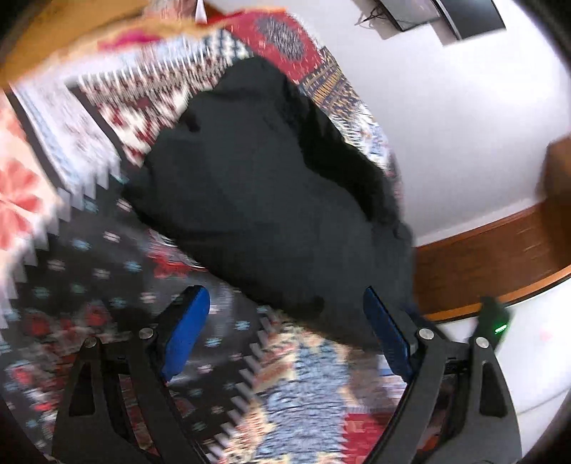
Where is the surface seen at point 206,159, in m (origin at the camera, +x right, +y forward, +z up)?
(-0.048, 0.121, 0.043)

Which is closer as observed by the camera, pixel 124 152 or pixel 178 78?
pixel 124 152

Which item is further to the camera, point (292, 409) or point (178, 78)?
point (178, 78)

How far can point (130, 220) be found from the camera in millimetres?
91

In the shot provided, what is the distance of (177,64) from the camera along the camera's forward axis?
16.2 cm

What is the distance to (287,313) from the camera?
0.14m

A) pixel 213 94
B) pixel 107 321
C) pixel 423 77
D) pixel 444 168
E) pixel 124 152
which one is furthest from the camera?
pixel 444 168

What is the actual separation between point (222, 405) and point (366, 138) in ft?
1.82

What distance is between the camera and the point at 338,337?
6.64 inches

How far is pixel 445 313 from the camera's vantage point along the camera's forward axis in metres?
1.00

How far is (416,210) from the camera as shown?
5.532 feet

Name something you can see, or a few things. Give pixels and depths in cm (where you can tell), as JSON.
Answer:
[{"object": "bedspread", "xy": [107, 271]}, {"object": "garment", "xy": [271, 192]}, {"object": "white wall", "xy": [446, 125], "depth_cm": 100.0}]

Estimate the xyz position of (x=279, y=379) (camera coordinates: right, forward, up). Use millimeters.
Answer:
(-4, 116, -94)

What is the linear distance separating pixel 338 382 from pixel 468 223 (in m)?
2.28

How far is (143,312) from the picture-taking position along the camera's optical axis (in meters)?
0.08

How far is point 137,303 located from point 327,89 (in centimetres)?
47.6

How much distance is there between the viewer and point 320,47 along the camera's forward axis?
1.178 feet

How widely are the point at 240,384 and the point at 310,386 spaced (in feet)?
0.21
